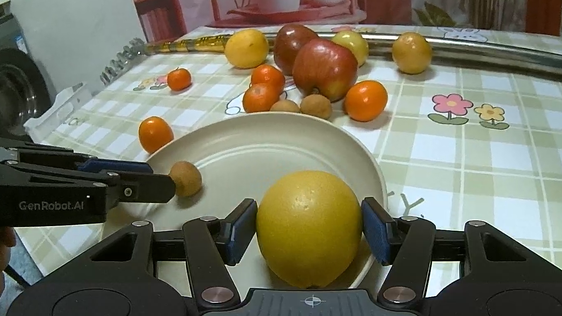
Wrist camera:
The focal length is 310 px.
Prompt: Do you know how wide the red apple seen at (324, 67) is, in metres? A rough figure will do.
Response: For the red apple seen at (324, 67), the width is 0.06m.

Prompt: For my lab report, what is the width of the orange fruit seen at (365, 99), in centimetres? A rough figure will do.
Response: The real width of the orange fruit seen at (365, 99) is roughly 4cm.

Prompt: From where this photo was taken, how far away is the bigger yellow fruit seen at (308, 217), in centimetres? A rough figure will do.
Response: In this image, the depth of the bigger yellow fruit seen at (308, 217) is roughly 12cm.

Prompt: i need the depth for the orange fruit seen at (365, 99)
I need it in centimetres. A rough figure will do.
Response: The distance between the lens and the orange fruit seen at (365, 99) is 27cm.

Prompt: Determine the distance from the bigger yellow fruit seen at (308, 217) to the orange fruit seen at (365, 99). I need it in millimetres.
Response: The bigger yellow fruit seen at (308, 217) and the orange fruit seen at (365, 99) are 171mm apart.

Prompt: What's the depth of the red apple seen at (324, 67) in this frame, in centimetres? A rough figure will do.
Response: The depth of the red apple seen at (324, 67) is 29cm.

